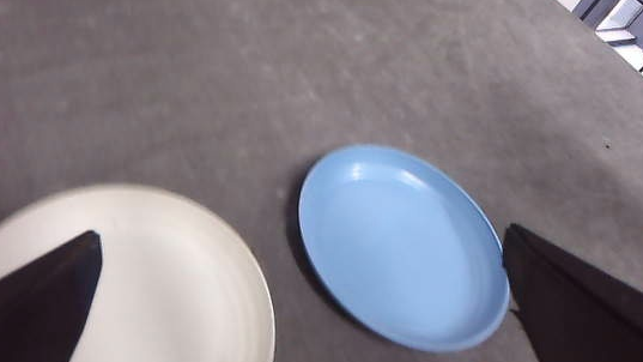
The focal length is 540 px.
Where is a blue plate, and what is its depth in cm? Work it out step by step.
Pixel: (404, 248)
Edge pixels: (313, 167), (494, 330)
Size in the image = √((494 - 313)² + (330 - 167)²) = 244 px
Real size ≈ 20.0 cm
Distance from the camera = focal length · real size / size in the image = 540 · 20.0 / 244 = 44.3 cm
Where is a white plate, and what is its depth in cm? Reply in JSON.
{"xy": [180, 326], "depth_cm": 37.9}
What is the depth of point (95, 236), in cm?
12.2
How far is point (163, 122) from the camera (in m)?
0.51
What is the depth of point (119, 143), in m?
0.47
